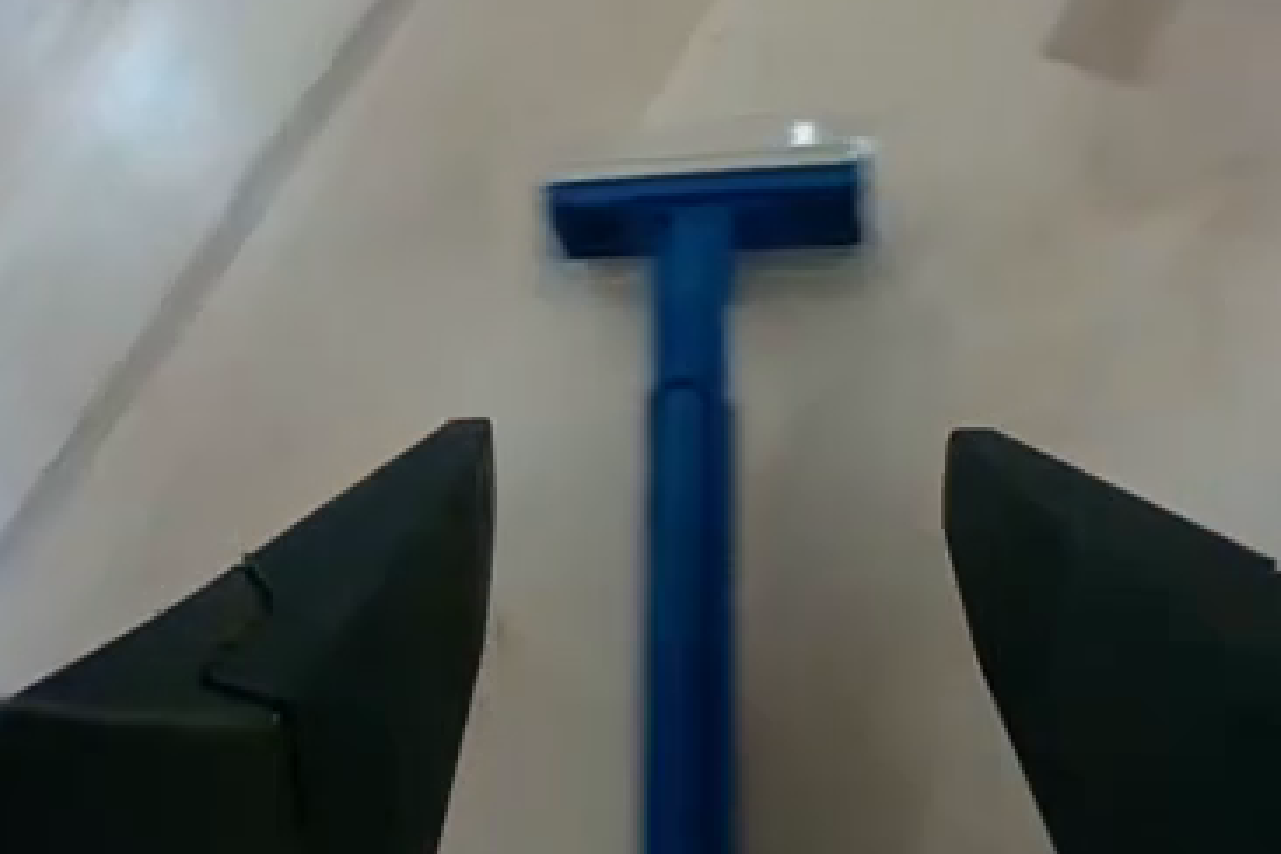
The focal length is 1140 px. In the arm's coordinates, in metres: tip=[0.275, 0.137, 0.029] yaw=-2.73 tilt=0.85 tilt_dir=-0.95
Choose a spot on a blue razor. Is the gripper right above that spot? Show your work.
Blue razor: at (691, 334)
Going straight down, the gripper lands at: (747, 514)
Offset right in the picture ≈ -0.005 m
Offset up in the picture ≈ 0.019 m
Picture right, in the arm's axes = (cos(yaw), sin(yaw)) = (cos(-2.73), sin(-2.73)) = (-0.916, -0.400)
Picture up, in the arm's axes = (-sin(yaw), cos(yaw)) = (0.400, -0.916)
Move = offset right * picture right + offset up * picture up = -0.005 * (-0.916, -0.400) + 0.019 * (0.400, -0.916) = (0.012, -0.015) m
Goal = tip + move = (0.275, 0.137) + (0.012, -0.015) = (0.287, 0.122) m
Distance to move = sqrt(0.012^2 + (-0.015)^2) = 0.019 m
Lined up (within 0.02 m)? 0.019 < 0.02, so yes
